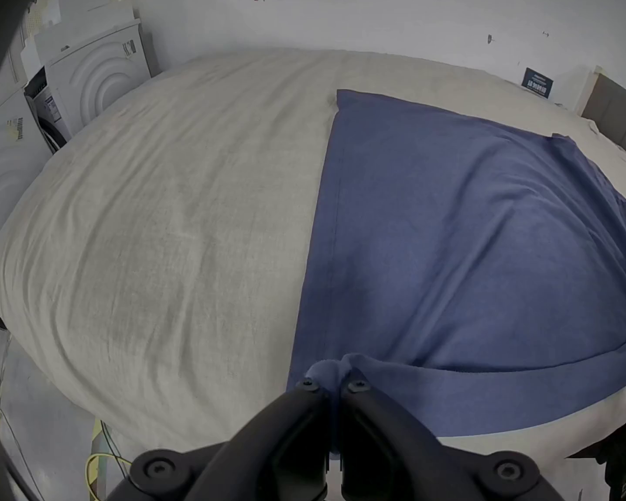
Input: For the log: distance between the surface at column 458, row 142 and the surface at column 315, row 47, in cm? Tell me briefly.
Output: roughly 93.9 centimeters
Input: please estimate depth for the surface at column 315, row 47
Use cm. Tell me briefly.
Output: I'd estimate 84.3 centimeters.
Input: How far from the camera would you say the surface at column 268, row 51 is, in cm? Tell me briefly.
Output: The surface at column 268, row 51 sits about 78.8 centimeters away.
